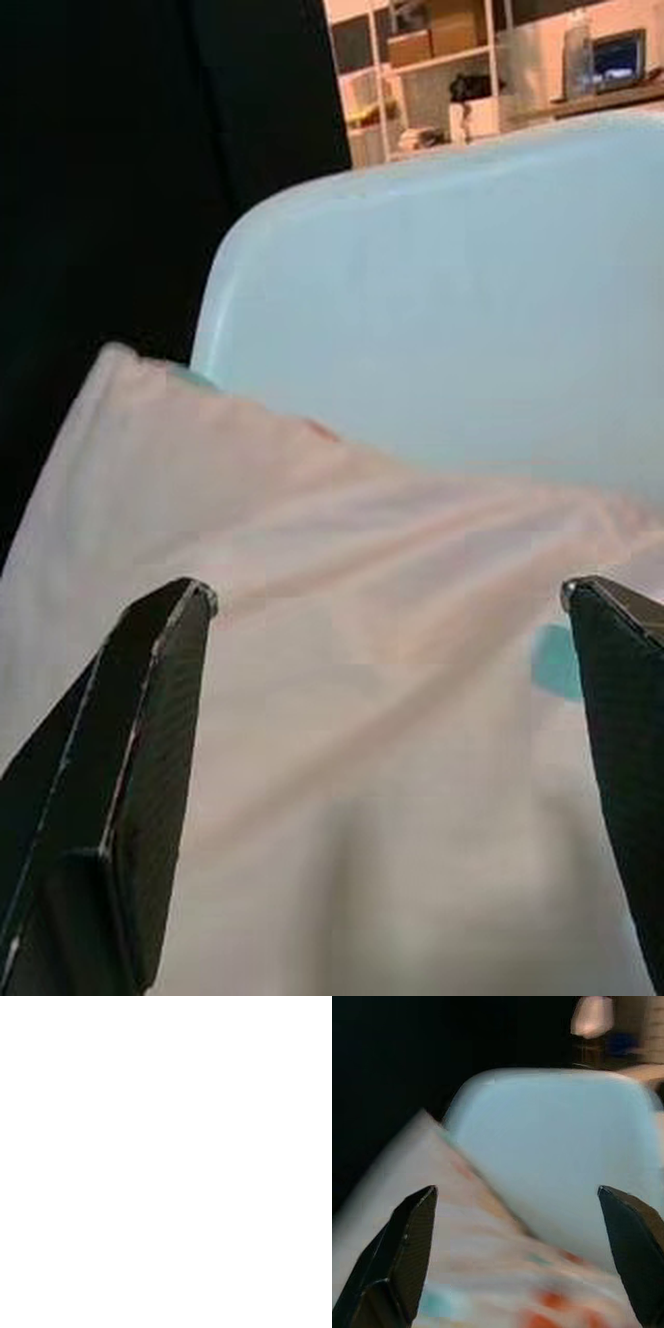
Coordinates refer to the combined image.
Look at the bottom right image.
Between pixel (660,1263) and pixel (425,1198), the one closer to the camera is pixel (660,1263).
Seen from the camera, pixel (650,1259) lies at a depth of 3.0 inches.
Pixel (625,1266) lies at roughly 3.5 inches from the camera.
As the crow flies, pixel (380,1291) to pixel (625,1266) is 2.9 inches.
